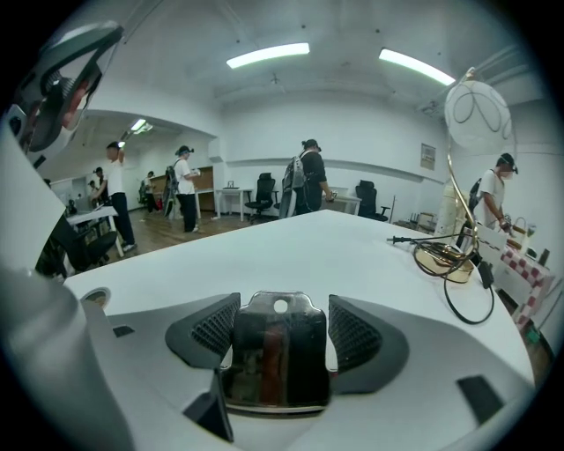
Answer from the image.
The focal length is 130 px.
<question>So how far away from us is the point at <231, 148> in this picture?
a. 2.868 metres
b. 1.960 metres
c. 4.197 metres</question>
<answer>a. 2.868 metres</answer>
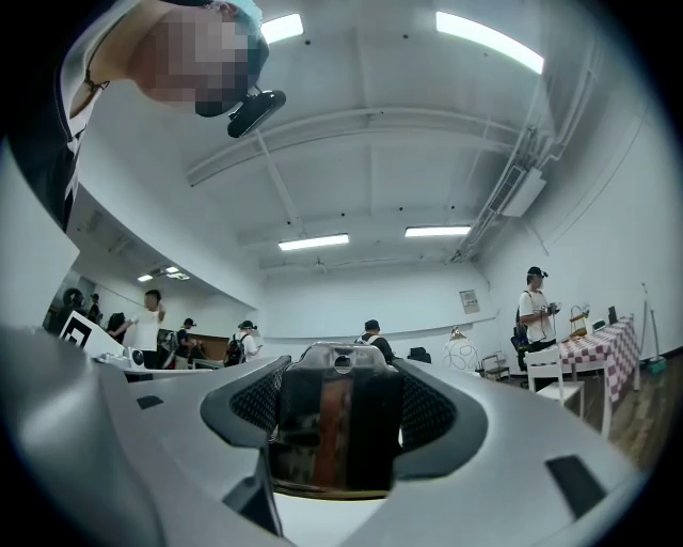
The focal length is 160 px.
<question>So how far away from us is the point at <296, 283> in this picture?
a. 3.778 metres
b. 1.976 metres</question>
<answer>a. 3.778 metres</answer>
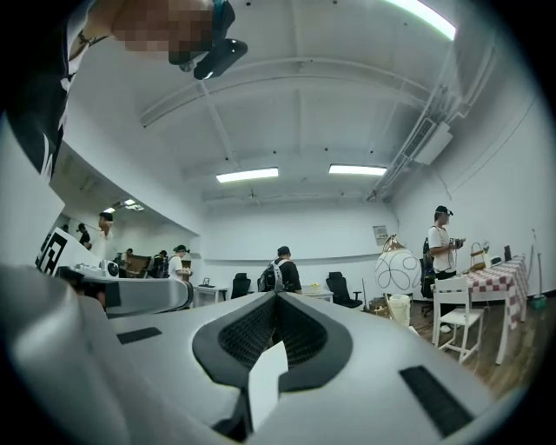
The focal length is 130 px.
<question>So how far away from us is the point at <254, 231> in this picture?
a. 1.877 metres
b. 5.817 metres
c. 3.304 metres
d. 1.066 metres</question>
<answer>c. 3.304 metres</answer>
